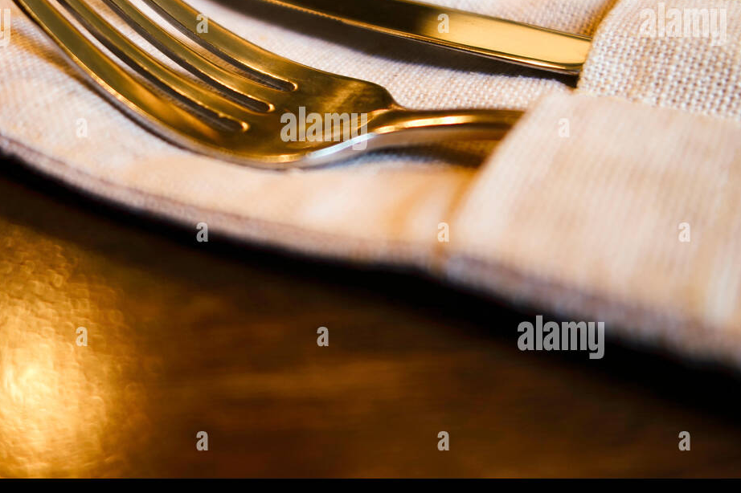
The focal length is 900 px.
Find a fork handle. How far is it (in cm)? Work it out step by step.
Position in the image: (441, 125)
Edge pixels: (371, 128), (518, 119)
Apparent size = √((518 − 371)² + (128 − 119)²) = 147 px
Real size ≈ 2.0 cm
Depth = focal length × real size / apparent size = 900 × 2.0 / 147 = 12.2 cm
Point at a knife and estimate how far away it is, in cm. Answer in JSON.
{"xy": [383, 10], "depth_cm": 14.9}
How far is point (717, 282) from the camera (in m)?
0.096
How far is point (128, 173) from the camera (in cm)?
12.0
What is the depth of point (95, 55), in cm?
13.6
